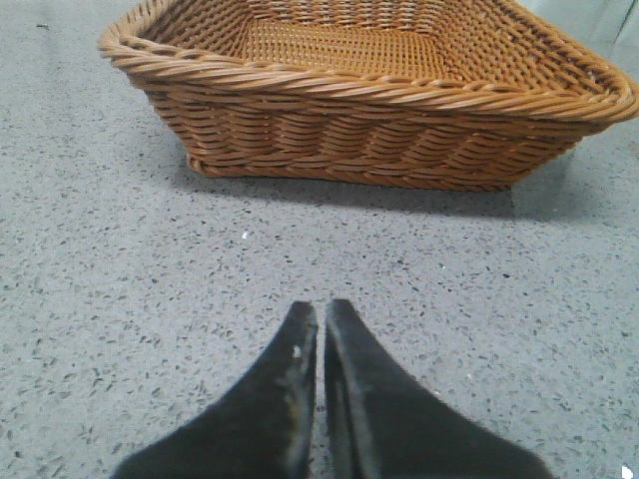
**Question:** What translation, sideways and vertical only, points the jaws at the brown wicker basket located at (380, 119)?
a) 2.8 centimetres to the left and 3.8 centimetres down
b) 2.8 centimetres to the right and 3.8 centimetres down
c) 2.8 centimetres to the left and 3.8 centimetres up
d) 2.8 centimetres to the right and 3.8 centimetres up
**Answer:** d

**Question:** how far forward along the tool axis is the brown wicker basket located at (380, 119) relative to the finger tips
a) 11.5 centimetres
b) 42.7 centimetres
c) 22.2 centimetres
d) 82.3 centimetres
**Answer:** a

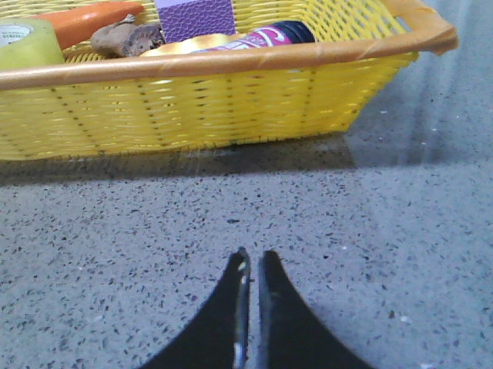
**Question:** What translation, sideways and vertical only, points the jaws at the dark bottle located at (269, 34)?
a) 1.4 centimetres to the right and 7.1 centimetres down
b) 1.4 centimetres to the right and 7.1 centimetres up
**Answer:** b

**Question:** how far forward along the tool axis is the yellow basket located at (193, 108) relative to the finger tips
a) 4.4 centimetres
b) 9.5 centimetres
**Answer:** b

